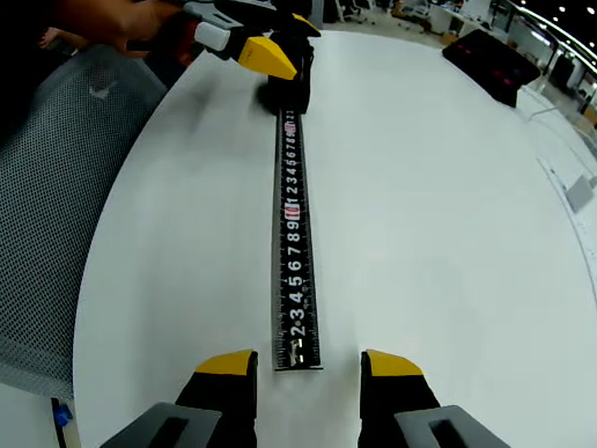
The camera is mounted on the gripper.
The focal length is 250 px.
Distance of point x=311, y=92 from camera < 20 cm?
no

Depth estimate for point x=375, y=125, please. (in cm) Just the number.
22.4

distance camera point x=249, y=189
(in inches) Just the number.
7.5

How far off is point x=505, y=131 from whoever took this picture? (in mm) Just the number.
233

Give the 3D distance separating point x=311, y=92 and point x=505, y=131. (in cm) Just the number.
27.4

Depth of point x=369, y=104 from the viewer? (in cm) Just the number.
24.5

